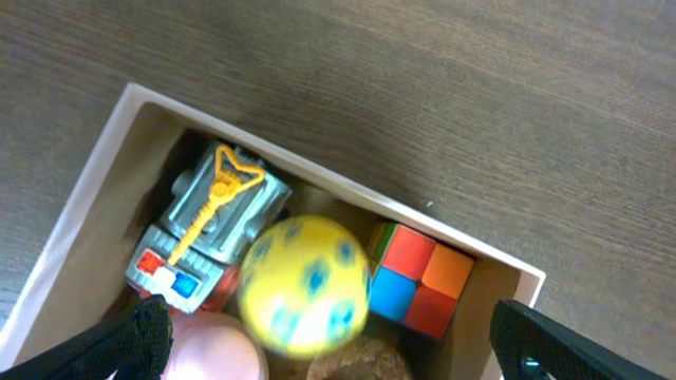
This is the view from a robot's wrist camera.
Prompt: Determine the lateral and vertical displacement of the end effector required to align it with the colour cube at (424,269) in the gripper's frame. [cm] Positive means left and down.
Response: [-4.9, 4.9]

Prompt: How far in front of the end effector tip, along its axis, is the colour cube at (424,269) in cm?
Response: 8.3

